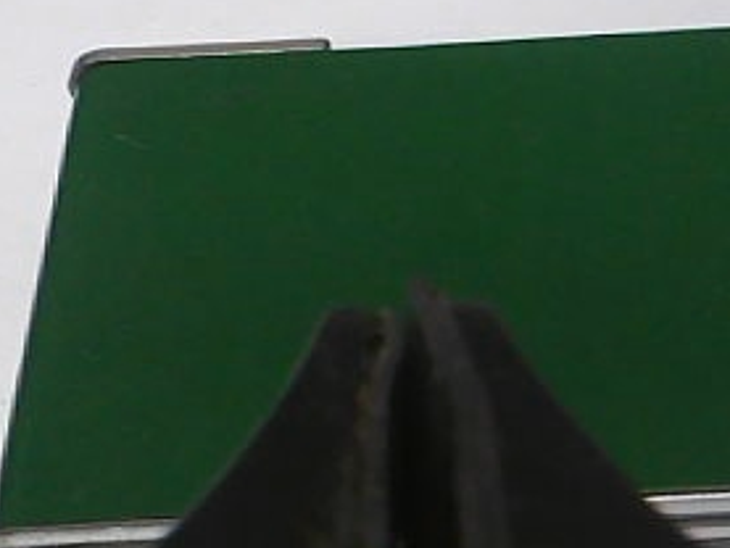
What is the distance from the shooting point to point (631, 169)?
1.175 feet

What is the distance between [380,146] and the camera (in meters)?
0.37

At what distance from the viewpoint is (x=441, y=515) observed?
0.10 m

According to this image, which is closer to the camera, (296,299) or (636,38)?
(296,299)

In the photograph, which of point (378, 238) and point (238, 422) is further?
point (378, 238)

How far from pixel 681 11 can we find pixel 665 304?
19.8cm

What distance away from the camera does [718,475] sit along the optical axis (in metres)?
0.30

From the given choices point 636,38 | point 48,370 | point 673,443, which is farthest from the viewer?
point 636,38

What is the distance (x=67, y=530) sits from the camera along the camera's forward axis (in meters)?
0.30

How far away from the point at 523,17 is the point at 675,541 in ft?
1.42

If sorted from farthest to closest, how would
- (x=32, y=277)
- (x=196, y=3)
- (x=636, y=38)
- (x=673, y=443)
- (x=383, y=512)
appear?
(x=196, y=3) → (x=32, y=277) → (x=636, y=38) → (x=673, y=443) → (x=383, y=512)

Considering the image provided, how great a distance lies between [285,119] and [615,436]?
0.439 ft

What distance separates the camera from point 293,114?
37.8cm

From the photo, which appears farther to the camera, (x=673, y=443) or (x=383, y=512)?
(x=673, y=443)

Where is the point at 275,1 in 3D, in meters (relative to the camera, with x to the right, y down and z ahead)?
(-0.036, -0.108, 0.508)

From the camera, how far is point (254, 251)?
0.35 m

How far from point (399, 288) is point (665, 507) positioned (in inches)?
3.39

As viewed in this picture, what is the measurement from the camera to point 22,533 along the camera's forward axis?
0.996 feet

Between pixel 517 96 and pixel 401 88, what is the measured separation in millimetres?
35

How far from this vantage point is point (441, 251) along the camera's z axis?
13.61 inches

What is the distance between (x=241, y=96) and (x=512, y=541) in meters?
0.31

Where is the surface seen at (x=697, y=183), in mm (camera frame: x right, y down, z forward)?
(92, -25, 354)

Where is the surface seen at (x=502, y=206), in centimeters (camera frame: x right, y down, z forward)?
(3.8, -1.8, 35.3)
